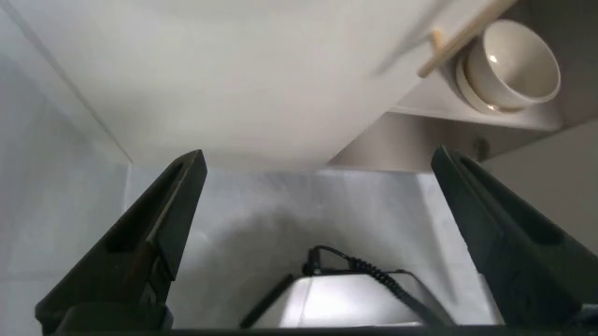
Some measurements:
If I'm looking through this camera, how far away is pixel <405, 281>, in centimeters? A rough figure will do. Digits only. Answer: 57
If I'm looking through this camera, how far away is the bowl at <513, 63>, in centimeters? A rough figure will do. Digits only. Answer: 54
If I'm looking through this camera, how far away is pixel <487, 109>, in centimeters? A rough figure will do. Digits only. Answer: 50
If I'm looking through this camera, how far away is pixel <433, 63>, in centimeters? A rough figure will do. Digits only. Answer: 28
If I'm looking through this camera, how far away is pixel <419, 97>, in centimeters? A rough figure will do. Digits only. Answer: 48
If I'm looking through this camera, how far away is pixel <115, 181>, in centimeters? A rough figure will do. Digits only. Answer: 60
